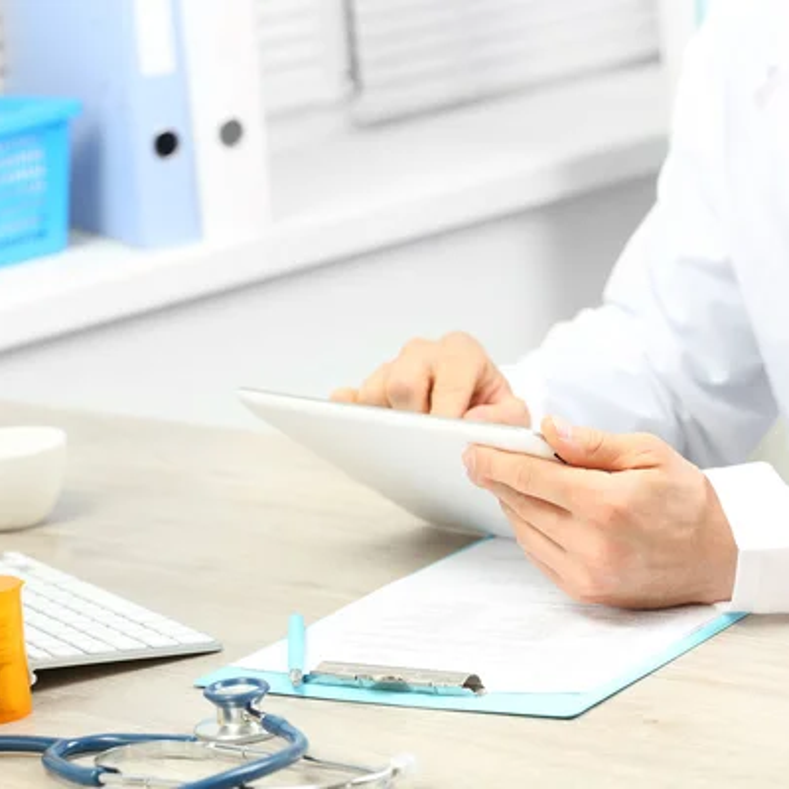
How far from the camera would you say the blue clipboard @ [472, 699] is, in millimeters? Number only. 1632
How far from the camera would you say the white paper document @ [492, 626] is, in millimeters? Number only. 1744
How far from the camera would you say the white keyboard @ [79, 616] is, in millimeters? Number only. 1782
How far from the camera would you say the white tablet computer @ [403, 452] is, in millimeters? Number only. 1848
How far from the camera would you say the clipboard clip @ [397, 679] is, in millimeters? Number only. 1648
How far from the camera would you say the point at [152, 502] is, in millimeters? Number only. 2048
